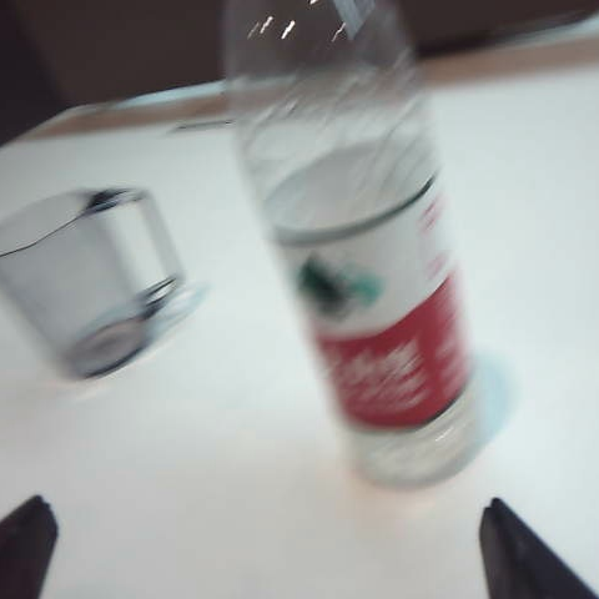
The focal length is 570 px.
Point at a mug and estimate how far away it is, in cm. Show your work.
Position in the image: (85, 281)
Opposite edges: (38, 202), (154, 340)
Apparent size = sqrt((154 - 38)^2 + (340 - 202)^2) = 180 px
Real size ≈ 12.0 cm
Distance from the camera = focal length * real size / apparent size = 570 * 12.0 / 180 = 38.0 cm
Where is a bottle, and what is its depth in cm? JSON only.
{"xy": [366, 276], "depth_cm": 18.0}
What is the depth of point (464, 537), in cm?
21.9
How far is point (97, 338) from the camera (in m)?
0.367
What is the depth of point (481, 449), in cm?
24.8
